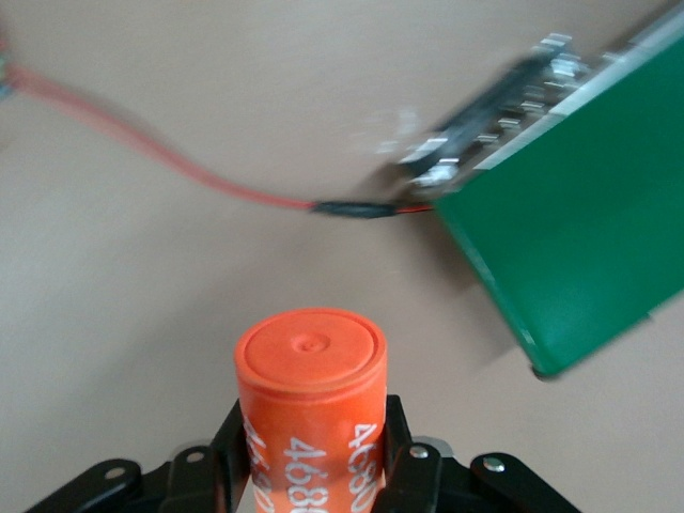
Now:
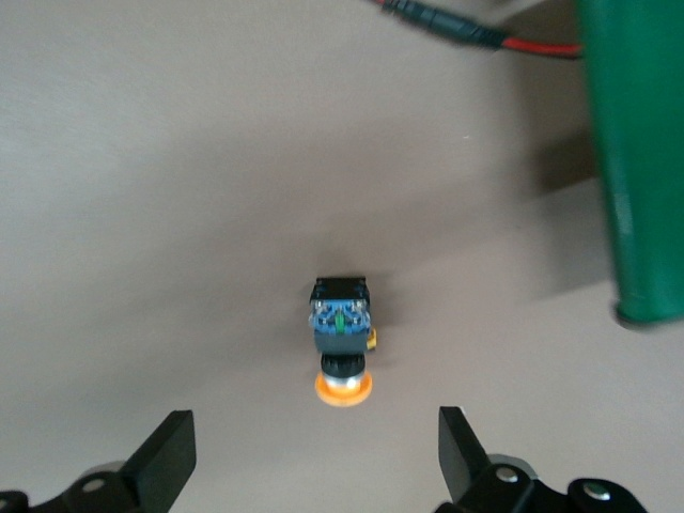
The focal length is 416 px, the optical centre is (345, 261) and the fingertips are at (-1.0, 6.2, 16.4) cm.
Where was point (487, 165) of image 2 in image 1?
[414, 284]
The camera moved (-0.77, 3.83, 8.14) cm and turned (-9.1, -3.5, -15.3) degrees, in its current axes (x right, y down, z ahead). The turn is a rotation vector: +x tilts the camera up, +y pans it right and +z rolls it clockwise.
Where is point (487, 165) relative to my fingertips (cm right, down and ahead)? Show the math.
In image 1: (414, 284)
Lens distortion: small
With the camera's turn undone = (414, 284) rotated by (9.1, 3.5, 15.3) degrees = (440, 239)
Disparity in y = 239 − 165 = 74 px
Pixels from centre = 239 − 261 = -22 px
Depth = (focal length × move down − pixels from centre × move ahead) / disparity = (416 × 3.83 − (-22) × 8.14) / 74 = (1593.28 − (-179.08)) / 74 = 1772.36 / 74 = 24.0 cm
Right of the camera = (x − centre x) × depth / focal length = (487 − 345) × 24.0 / 416 = 8.2 cm
Down from the camera = (y − centre y) × depth / focal length = (165 − 261) × 24.0 / 416 = -5.5 cm
Offset = (right, down, depth) − fingertips = (8.2, -5.5, 24.0) − (-1.0, 6.2, 16.4) = (9.2, -11.7, 7.6) cm
Between the fingers? no
